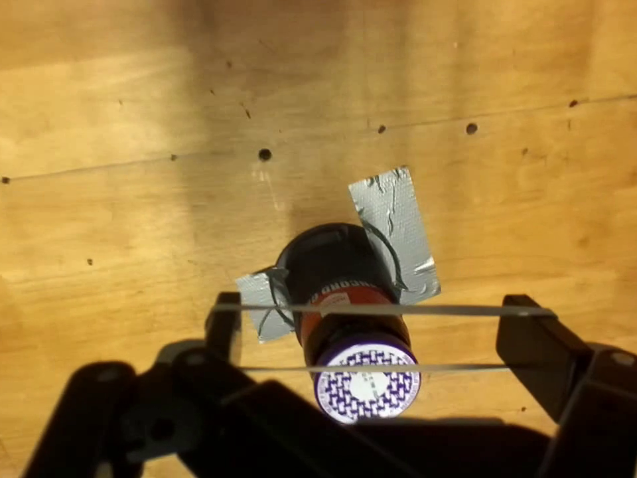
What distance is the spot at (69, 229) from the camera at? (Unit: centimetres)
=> about 37.4 cm
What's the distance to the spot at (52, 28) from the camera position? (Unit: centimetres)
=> about 31.6 cm
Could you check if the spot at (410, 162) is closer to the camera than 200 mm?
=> no
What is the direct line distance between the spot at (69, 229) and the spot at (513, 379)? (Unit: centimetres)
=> about 43.4 cm
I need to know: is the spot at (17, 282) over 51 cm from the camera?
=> no
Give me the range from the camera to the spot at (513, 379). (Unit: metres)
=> about 0.496 m
